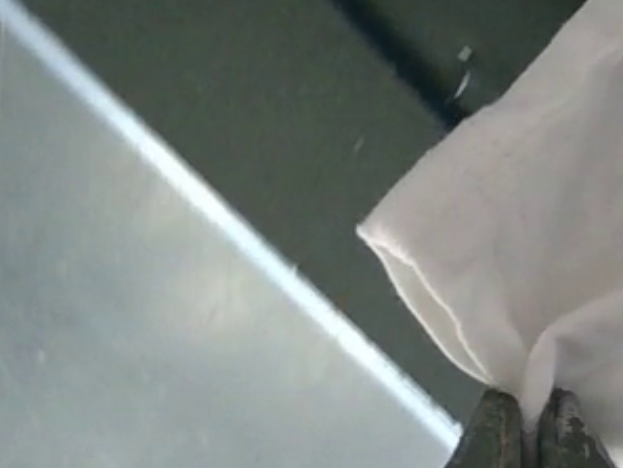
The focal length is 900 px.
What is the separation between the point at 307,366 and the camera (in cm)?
23.7

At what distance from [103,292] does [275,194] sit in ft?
0.240

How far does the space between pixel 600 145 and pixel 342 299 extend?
0.091 m

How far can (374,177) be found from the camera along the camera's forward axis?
0.190 m

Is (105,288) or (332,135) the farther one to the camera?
(105,288)

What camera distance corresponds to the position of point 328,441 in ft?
0.824

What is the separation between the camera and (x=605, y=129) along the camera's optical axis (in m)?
0.136

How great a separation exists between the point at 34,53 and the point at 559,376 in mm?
139

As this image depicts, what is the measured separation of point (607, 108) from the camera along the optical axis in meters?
0.135

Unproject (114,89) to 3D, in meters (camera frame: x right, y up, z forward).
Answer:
(-0.040, 0.030, 0.211)

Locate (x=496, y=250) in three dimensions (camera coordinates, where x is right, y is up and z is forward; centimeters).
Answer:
(2.9, -0.3, 14.0)

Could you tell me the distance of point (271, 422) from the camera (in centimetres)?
25.7

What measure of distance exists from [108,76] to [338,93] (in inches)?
2.16

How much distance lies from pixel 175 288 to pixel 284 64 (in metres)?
0.079

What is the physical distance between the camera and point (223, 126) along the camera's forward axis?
202 millimetres

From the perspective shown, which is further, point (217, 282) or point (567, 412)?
point (217, 282)

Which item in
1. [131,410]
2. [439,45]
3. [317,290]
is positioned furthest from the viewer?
[131,410]

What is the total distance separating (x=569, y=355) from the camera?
0.135 metres

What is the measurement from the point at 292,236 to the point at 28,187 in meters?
0.073

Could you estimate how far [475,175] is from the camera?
0.463 feet

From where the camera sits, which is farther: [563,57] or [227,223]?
[227,223]

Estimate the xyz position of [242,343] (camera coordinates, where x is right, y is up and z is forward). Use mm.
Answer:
(-17, -28, 242)

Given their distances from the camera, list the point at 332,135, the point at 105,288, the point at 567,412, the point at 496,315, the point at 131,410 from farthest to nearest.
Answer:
the point at 131,410, the point at 105,288, the point at 332,135, the point at 496,315, the point at 567,412
